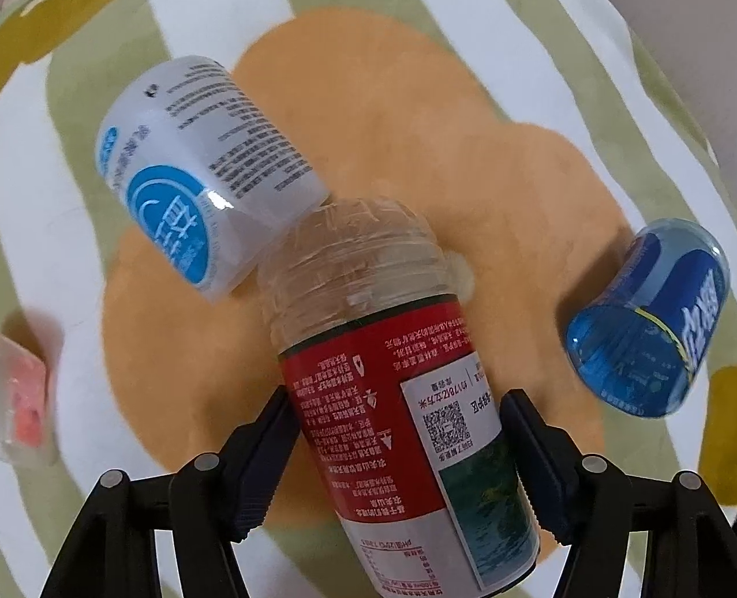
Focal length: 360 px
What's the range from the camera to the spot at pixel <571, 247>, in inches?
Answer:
The camera is 5.9 in from the spot at pixel <571, 247>.
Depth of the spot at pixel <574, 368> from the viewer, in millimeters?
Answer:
It's 140 mm away.
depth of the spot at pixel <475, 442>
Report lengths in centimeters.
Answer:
8.5 cm, roughly.
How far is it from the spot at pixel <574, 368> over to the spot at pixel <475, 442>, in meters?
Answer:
Looks like 0.086 m.
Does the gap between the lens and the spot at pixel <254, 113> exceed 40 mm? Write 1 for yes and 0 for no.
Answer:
1
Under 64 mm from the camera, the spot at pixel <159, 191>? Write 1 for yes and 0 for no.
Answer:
0
